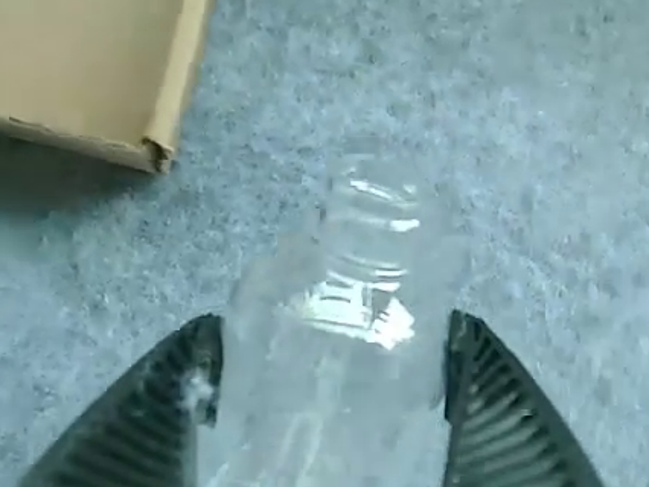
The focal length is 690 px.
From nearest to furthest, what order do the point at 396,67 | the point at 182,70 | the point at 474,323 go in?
the point at 474,323 < the point at 182,70 < the point at 396,67

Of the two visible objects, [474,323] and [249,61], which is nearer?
[474,323]

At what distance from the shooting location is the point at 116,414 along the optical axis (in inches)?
3.83

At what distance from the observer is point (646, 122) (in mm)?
240

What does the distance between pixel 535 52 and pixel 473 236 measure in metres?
0.07

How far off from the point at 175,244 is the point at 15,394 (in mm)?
59

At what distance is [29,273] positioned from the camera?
0.20 meters

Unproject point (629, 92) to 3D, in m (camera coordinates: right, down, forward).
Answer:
(0.108, -0.054, 0.239)

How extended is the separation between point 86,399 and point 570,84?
0.609 ft

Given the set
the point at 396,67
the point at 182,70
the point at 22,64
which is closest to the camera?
the point at 182,70

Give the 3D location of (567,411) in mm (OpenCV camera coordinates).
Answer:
(80, 55, 228)

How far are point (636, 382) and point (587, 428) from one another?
24 millimetres

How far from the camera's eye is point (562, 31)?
0.772ft

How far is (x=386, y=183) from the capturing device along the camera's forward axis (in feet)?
0.71

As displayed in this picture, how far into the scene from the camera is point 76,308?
0.20m

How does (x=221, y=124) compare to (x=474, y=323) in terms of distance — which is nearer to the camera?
(x=474, y=323)

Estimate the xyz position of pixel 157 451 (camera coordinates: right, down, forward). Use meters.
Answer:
(-0.023, 0.028, 0.096)

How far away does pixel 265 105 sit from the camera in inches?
8.38

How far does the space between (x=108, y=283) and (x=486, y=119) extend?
13.1cm

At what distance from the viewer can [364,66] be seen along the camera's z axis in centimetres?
22.0

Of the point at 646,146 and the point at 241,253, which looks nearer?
the point at 241,253

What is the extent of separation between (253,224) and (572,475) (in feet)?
0.45

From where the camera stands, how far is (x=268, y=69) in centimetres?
21.4
